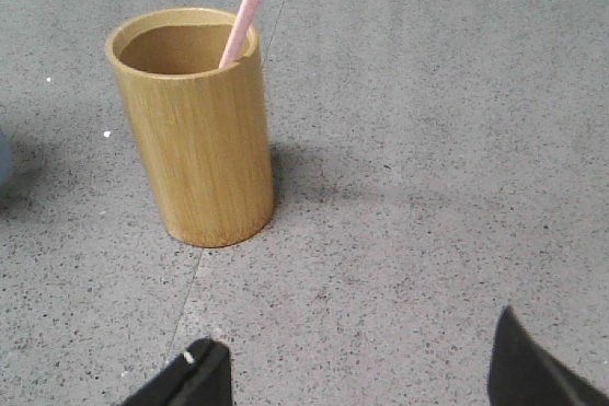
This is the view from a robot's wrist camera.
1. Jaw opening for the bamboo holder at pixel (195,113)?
About 78mm
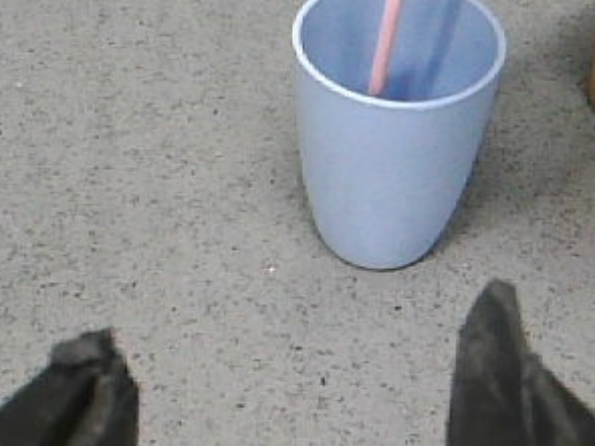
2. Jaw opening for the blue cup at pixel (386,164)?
About 69mm
